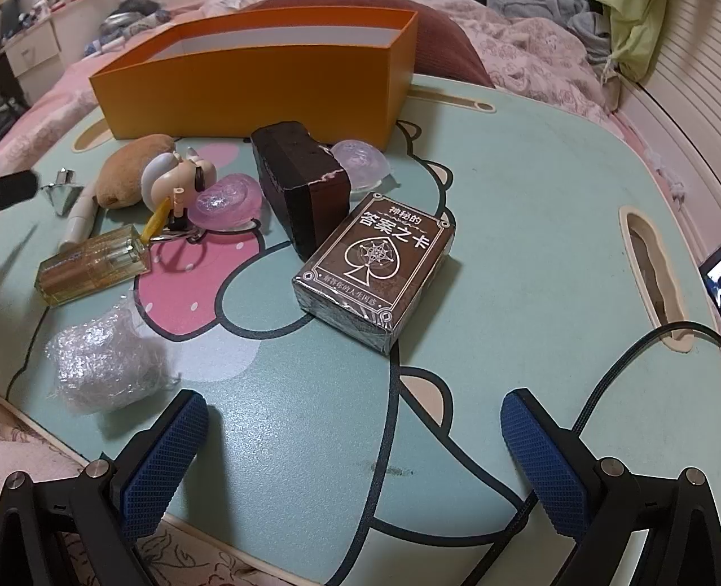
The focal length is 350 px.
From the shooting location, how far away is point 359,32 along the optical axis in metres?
0.225

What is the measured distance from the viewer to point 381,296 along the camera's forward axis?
11.4cm

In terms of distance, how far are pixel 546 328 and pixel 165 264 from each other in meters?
0.173

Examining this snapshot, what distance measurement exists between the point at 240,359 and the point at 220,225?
2.52 inches

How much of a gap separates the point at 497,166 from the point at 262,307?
0.518ft

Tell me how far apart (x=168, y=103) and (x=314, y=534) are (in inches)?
9.69

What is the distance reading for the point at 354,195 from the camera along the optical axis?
171 mm

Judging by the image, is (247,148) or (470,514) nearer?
(470,514)

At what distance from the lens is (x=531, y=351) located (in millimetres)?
124

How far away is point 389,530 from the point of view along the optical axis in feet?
0.293

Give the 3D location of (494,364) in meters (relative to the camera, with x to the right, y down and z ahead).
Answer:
(0.050, 0.027, 0.121)

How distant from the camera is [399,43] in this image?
157 millimetres

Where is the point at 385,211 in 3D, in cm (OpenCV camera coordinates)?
(1.0, -3.2, 13.4)

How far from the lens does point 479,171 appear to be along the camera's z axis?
187 millimetres

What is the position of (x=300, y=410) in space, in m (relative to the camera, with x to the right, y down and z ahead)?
(-0.020, 0.040, 0.111)

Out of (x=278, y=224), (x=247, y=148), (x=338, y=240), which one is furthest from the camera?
(x=247, y=148)

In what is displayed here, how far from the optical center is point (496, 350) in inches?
4.90

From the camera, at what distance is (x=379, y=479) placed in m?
0.099

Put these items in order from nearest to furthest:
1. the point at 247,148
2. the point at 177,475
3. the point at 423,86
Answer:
1. the point at 177,475
2. the point at 247,148
3. the point at 423,86

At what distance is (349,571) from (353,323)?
8.2 centimetres

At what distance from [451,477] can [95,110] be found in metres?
0.470

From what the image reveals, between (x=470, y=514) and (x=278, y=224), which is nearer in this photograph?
(x=470, y=514)

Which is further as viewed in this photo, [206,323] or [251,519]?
[206,323]
